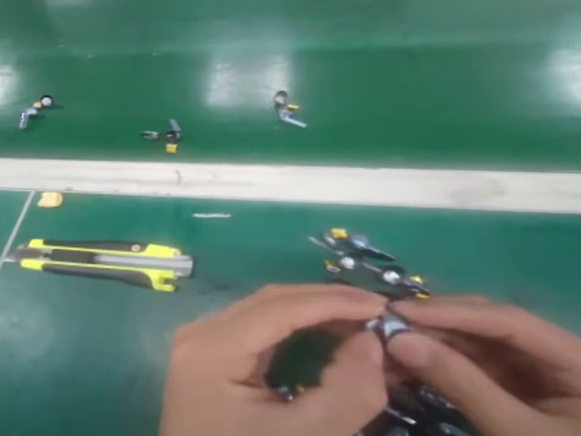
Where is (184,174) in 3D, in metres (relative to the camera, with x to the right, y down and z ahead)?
(-0.092, -0.048, 0.371)

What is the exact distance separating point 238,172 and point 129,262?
13.0 centimetres

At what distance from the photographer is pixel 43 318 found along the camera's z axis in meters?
0.33

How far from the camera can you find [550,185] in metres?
0.38

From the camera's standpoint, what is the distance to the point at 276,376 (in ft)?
0.81

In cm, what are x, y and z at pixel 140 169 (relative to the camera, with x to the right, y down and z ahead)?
(-13.4, -5.5, 37.3)

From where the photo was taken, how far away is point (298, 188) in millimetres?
367

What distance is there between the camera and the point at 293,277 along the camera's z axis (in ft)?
1.12

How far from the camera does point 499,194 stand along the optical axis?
371mm

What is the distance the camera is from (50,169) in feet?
1.22

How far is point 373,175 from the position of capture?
1.227 ft

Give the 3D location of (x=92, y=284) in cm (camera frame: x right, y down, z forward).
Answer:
(-14.7, 6.6, 32.8)

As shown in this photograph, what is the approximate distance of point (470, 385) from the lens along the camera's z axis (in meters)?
0.21
